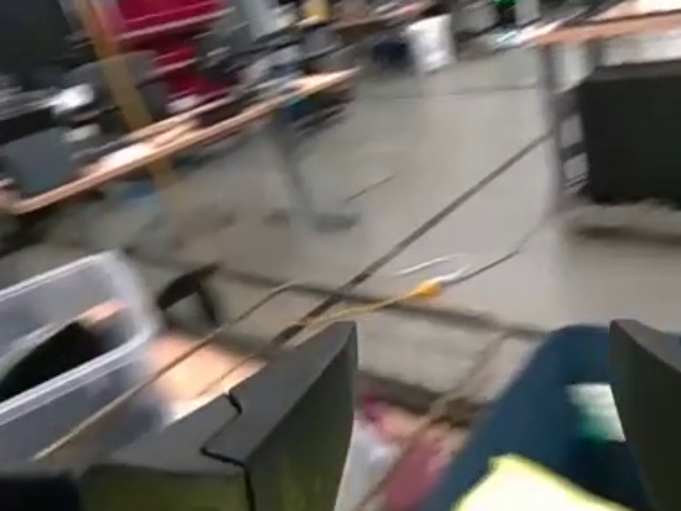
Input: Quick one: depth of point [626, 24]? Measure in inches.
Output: 81.7 inches.
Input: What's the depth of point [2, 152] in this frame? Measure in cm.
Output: 211.1 centimeters.
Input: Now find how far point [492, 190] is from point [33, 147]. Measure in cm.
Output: 213.3 centimeters.
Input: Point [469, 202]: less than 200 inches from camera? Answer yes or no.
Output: Yes.
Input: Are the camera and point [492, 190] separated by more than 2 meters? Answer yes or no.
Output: Yes.
